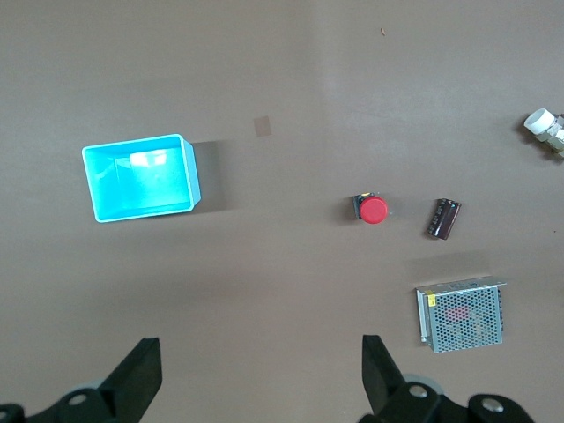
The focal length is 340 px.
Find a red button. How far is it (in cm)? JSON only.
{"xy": [373, 209], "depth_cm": 47.1}
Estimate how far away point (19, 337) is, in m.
0.584
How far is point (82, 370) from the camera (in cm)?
59.2
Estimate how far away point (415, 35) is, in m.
0.511
